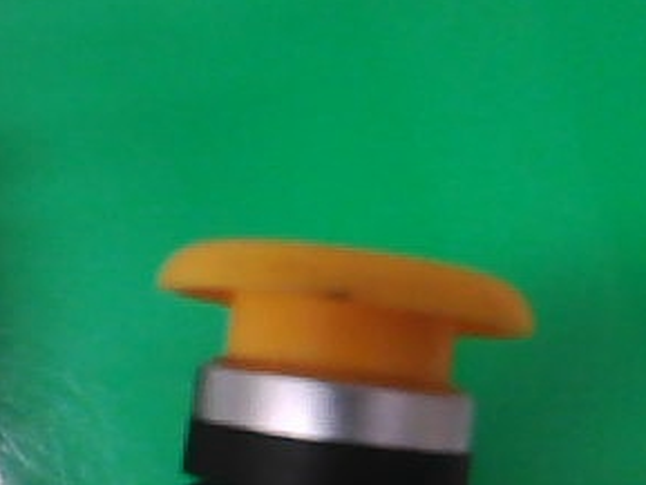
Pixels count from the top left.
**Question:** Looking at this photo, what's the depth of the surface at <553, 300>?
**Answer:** 231mm

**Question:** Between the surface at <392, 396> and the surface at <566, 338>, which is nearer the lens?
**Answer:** The surface at <392, 396>

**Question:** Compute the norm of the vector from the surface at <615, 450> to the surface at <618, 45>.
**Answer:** 89mm

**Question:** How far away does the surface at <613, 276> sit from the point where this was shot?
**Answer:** 234mm

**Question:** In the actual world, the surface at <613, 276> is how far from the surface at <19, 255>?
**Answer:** 123mm

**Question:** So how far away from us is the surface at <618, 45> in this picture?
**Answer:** 247mm

